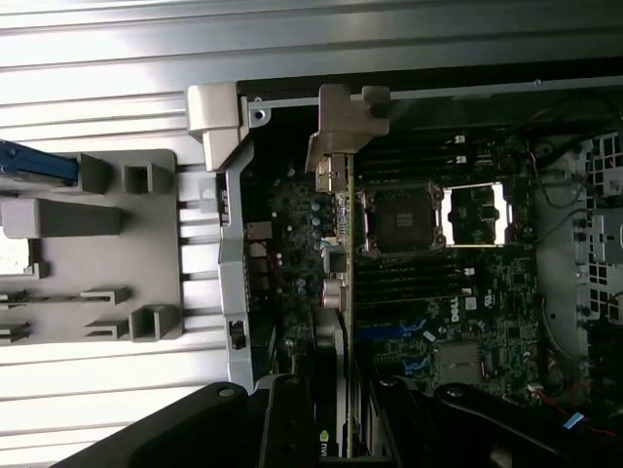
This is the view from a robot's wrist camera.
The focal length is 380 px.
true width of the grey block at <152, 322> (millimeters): 56
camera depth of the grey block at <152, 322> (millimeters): 406
